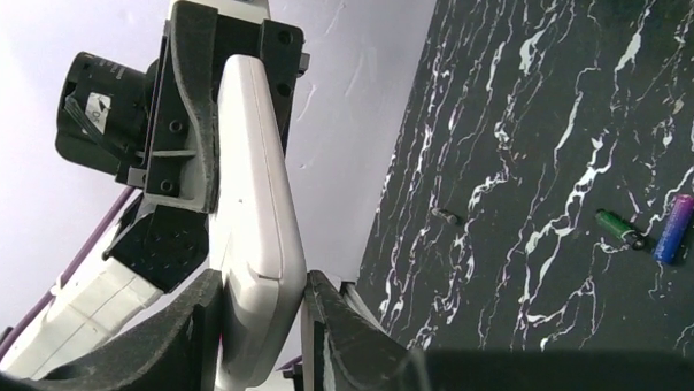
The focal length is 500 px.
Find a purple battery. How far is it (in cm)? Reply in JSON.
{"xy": [683, 209], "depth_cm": 29.7}
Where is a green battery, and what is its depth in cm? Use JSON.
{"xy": [609, 221], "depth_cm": 34.2}
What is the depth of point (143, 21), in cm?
67.7
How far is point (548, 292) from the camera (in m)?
0.40
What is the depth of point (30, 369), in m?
0.41
